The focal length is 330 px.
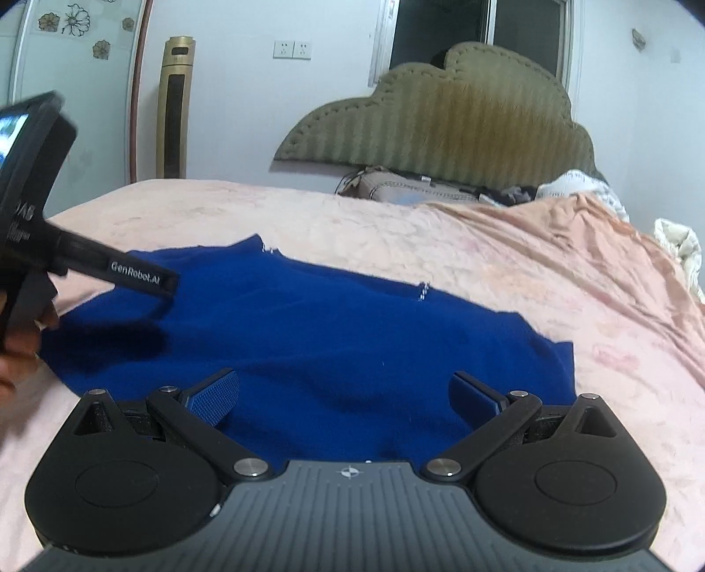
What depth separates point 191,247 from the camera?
347mm

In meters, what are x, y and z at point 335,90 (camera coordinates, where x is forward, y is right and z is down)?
(1.251, -0.058, -0.913)

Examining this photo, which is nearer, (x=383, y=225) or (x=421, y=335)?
(x=421, y=335)

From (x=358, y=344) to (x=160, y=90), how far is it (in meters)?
1.308

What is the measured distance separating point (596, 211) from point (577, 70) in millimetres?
1413

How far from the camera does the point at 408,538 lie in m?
0.040

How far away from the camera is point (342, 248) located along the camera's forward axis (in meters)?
0.448

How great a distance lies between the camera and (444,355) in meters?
0.254

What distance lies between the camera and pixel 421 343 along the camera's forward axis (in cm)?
26.7

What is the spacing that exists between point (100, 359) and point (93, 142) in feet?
4.244

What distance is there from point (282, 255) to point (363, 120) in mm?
1162

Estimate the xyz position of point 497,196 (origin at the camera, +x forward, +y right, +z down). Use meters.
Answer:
(1.132, 0.575, -0.383)

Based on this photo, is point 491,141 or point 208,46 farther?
point 491,141

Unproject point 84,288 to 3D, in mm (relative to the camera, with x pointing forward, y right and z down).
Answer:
(270, -285, -8)

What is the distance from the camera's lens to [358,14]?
1081 millimetres

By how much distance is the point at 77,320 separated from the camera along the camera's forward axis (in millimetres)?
205

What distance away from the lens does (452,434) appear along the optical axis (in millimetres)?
185

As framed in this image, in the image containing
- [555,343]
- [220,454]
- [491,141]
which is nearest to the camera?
[220,454]

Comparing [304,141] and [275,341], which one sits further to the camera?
[304,141]

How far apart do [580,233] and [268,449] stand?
29.86 inches

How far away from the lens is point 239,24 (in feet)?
3.395

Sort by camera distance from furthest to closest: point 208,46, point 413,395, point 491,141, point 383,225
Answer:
1. point 491,141
2. point 208,46
3. point 383,225
4. point 413,395

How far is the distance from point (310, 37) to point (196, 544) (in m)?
1.615
